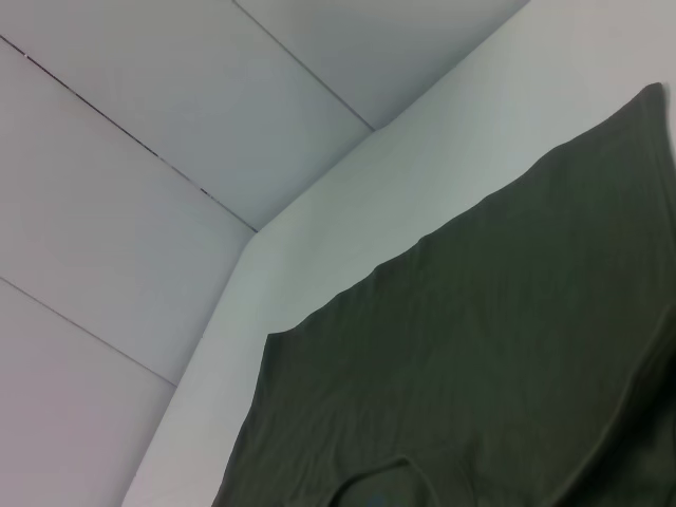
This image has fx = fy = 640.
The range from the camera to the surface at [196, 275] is 119.0 cm.
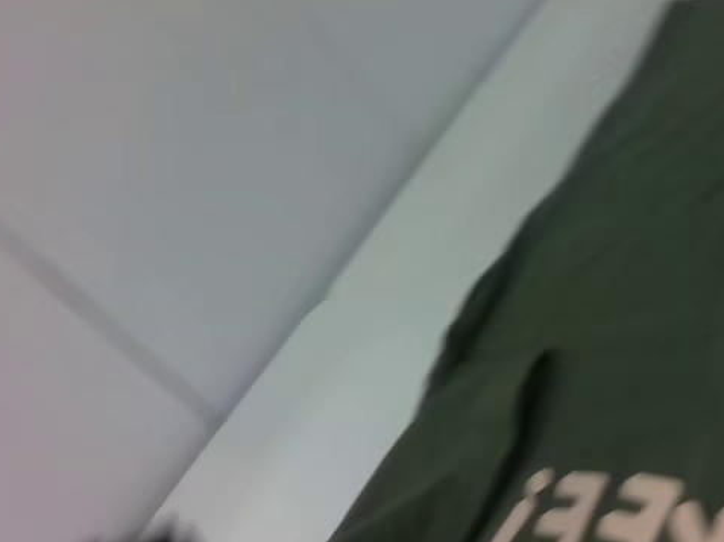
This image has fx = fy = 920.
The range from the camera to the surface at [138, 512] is 90.4 cm.
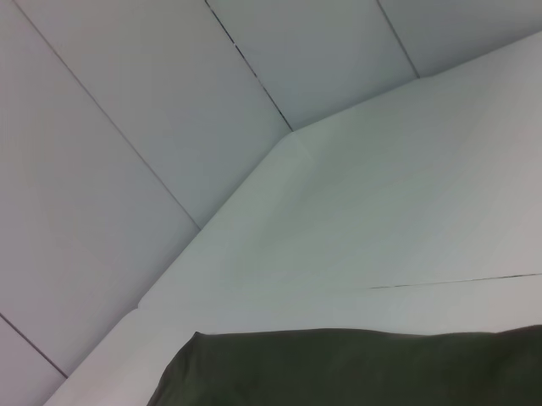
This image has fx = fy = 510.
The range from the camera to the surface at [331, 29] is 102.3 cm.
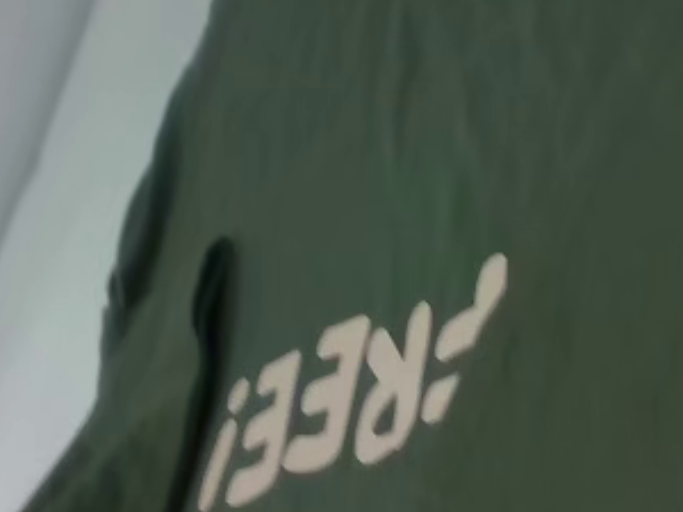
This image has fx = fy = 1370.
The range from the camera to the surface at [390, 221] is 46.9 cm.
